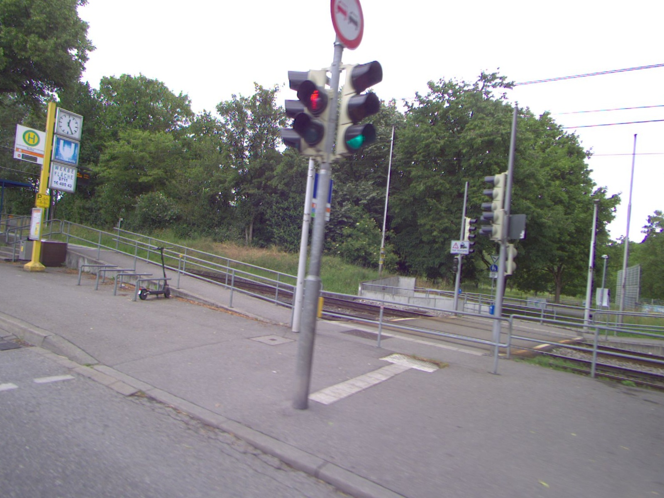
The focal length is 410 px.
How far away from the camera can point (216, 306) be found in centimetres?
990

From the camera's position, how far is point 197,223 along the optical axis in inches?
1174

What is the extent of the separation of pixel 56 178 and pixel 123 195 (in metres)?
24.2

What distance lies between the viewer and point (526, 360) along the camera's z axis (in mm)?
9373

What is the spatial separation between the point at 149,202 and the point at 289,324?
81.4 ft

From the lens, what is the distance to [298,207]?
79.0ft

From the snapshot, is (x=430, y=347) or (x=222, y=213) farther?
(x=222, y=213)

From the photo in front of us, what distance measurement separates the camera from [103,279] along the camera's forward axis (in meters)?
11.2

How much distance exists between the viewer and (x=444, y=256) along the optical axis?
73.1ft

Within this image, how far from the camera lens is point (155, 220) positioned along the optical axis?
30.0 m

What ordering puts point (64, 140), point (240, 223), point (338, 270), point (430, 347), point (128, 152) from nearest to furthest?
point (430, 347) < point (64, 140) < point (338, 270) < point (240, 223) < point (128, 152)

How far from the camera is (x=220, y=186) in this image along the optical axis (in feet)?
86.5

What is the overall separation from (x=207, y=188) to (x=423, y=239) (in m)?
15.2

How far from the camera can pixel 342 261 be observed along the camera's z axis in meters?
24.0

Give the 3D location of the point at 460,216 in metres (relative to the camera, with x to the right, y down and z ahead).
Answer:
(6.74, -1.62, 22.21)

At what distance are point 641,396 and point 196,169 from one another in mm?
26561

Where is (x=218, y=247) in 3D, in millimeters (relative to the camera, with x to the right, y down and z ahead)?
(-7324, -74, 25970)

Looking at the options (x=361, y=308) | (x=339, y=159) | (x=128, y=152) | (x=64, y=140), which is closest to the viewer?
(x=339, y=159)

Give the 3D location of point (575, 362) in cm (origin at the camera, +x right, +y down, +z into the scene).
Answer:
(591, 268, 1030)

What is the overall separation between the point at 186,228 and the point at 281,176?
10.2 metres

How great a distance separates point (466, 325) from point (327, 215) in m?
11.3

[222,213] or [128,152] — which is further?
[128,152]
